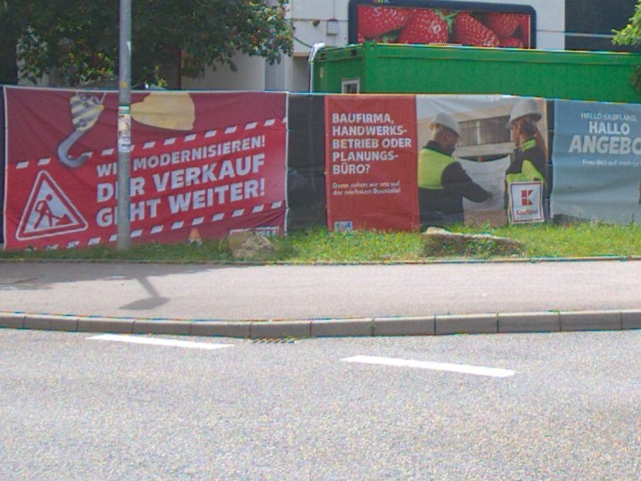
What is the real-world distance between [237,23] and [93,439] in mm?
11478

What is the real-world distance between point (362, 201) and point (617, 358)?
9.61m

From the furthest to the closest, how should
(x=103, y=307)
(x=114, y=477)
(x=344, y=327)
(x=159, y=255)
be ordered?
(x=159, y=255) > (x=103, y=307) > (x=344, y=327) > (x=114, y=477)

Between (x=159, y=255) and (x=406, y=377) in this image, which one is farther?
(x=159, y=255)

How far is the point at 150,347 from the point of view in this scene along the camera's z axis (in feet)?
37.9

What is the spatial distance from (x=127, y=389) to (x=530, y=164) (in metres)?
12.1

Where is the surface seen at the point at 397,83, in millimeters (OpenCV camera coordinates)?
(1127, -2221, 21383)

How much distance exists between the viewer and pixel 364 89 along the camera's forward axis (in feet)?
70.3

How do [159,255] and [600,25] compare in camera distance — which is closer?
[159,255]

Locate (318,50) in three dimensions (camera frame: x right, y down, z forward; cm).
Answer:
(-3, -290, 2325)

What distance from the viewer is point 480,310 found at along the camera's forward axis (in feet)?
39.8

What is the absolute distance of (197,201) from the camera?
19.0 metres

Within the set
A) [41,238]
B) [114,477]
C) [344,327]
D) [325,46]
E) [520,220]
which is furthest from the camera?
[325,46]

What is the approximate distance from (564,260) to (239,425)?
8196mm

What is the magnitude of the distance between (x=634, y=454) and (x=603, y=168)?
1456 centimetres

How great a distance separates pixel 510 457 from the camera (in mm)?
7192

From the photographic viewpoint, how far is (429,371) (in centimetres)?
984

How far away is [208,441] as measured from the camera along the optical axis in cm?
795

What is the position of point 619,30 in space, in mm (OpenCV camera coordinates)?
(5951, -3993, 28271)

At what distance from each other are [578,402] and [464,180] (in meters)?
11.8

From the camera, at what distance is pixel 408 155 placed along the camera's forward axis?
19884 millimetres

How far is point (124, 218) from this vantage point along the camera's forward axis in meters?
18.8

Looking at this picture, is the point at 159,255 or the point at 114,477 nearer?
the point at 114,477
